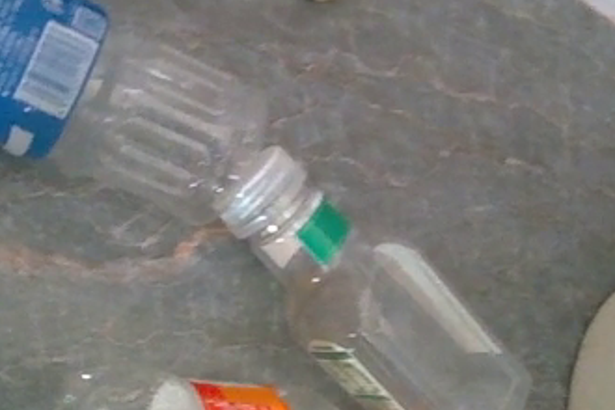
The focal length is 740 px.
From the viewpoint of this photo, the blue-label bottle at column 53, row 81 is 25.1 cm away.
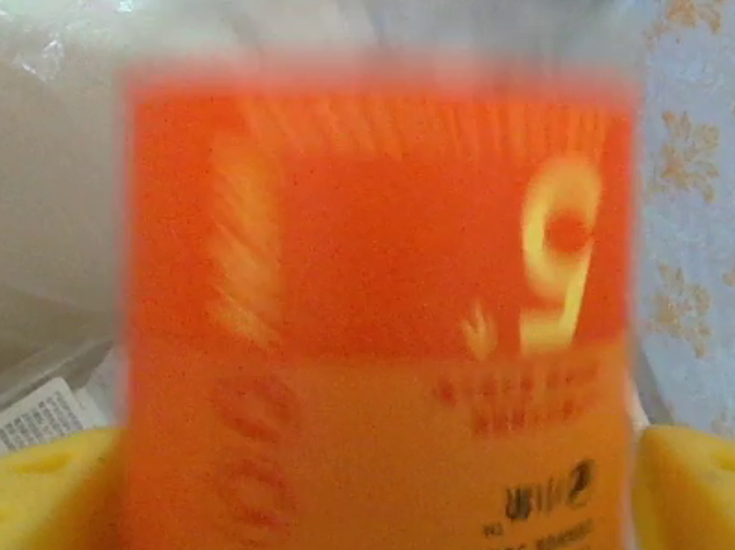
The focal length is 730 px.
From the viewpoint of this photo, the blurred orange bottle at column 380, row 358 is 6.2 cm away.
